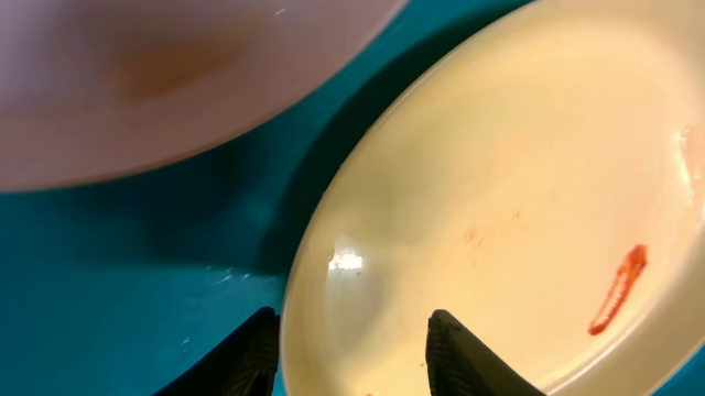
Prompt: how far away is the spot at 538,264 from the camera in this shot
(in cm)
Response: Depth: 14.2 cm.

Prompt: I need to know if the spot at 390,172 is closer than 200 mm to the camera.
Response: yes

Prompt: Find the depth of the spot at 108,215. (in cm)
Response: Roughly 8.9 cm from the viewpoint.

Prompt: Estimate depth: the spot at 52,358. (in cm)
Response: About 9.9 cm from the camera.

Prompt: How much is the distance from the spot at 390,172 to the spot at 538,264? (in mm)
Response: roughly 80 mm

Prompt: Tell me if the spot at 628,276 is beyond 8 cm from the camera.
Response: yes

